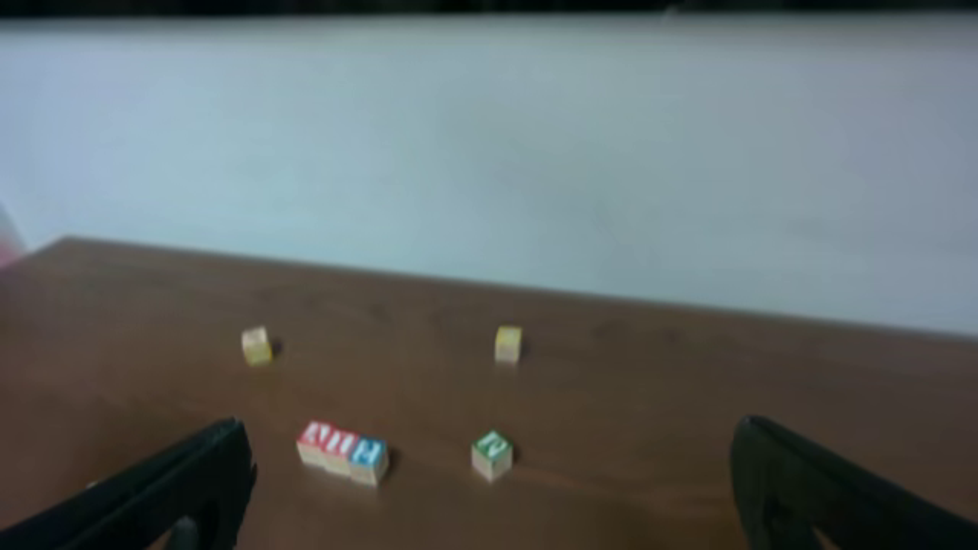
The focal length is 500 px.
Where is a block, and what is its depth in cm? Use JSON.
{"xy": [369, 457], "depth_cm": 48.3}
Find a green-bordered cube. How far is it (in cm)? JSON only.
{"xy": [491, 449], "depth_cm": 48.9}
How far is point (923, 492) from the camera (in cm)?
46.9
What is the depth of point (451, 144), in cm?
71.8
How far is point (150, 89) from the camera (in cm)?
81.2
